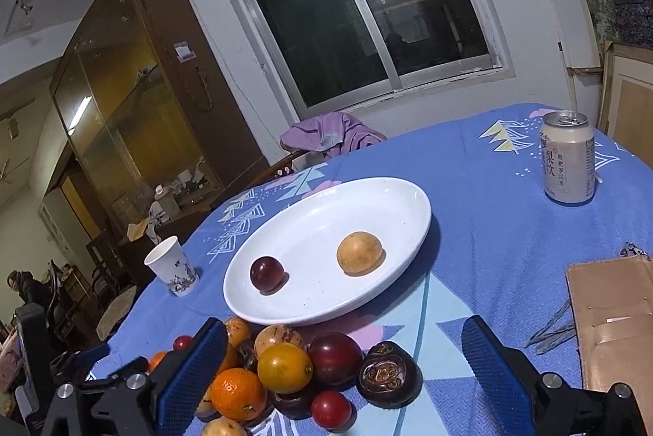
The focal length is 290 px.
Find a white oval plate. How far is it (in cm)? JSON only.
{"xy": [392, 207], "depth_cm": 36.3}
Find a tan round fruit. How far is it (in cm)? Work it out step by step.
Pixel: (360, 254)
Edge pixels: (338, 264), (381, 243)
Size in pixels = sqrt((381 - 338)^2 + (264 - 243)^2) = 48 px
Real size: about 4.7 cm
Distance from the camera = focal length * real size / size in pixels = 290 * 4.7 / 48 = 28.4 cm
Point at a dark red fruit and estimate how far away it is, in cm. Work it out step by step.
Pixel: (266, 274)
Edge pixels: (255, 260), (279, 289)
Size in pixels = sqrt((279 - 255)^2 + (289 - 260)^2) = 38 px
Real size: about 4.2 cm
Distance from the camera = focal length * real size / size in pixels = 290 * 4.2 / 38 = 32.1 cm
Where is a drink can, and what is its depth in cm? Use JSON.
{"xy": [567, 157], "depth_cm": 22.1}
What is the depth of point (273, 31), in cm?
129.2
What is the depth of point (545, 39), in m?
0.876
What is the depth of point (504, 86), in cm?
109.2
